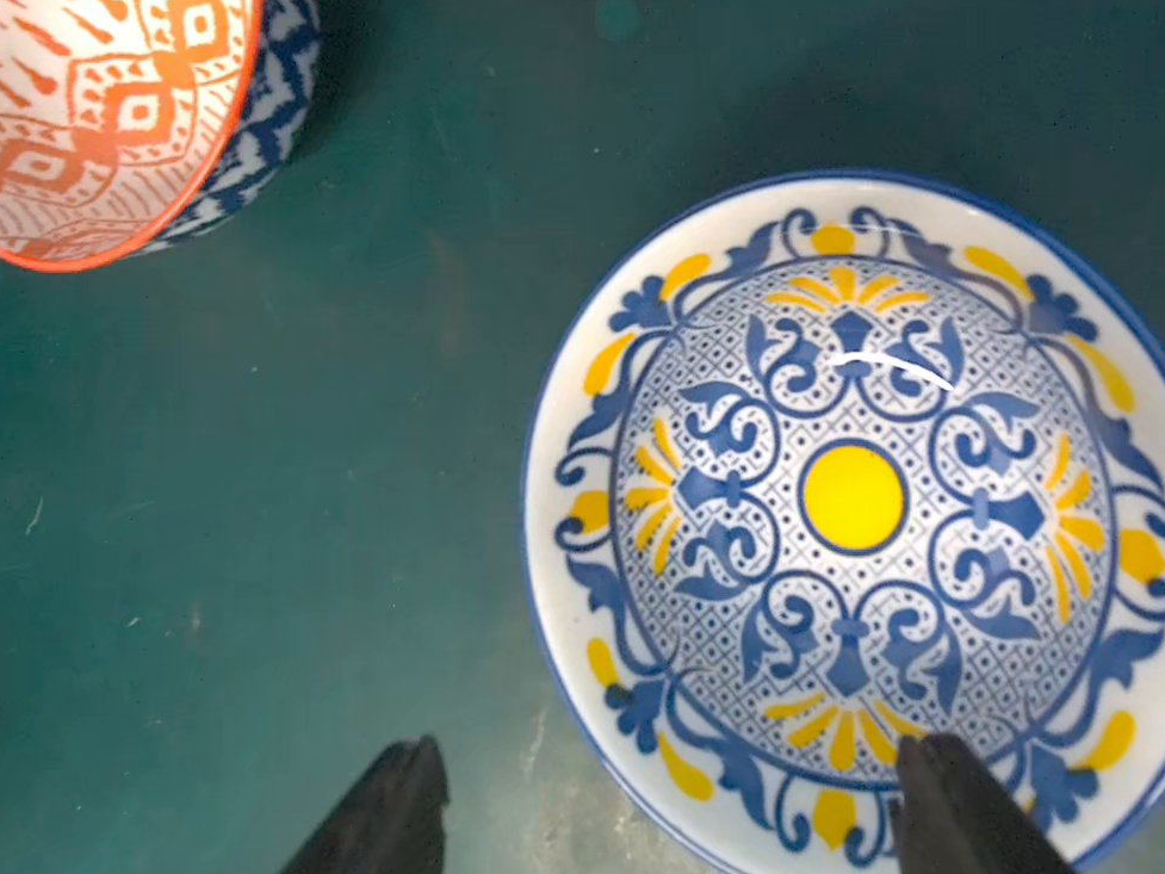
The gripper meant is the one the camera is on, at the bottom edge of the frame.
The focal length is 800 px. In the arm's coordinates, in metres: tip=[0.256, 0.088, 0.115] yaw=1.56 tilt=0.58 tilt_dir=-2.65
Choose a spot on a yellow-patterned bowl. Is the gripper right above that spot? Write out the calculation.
Yellow-patterned bowl: at (851, 493)
Where the gripper would land: (796, 606)
Gap right in the picture ~ 0.012 m
Gap up in the picture ~ 0.024 m
Picture right, in the arm's axes = (cos(yaw), sin(yaw)) = (cos(1.56), sin(1.56)) = (0.011, 1.000)
Picture up, in the arm's axes = (-sin(yaw), cos(yaw)) = (-1.000, 0.011)
Move = gap right * picture right + gap up * picture up = 0.012 * (0.011, 1.000) + 0.024 * (-1.000, 0.011) = (-0.024, 0.012) m
Target = tip + move = (0.256, 0.088) + (-0.024, 0.012) = (0.232, 0.100) m
Distance to move = sqrt((-0.024)**2 + 0.012**2) = 0.027 m
Lined up (within 0.02 m)? 0.027 >= 0.02, so no
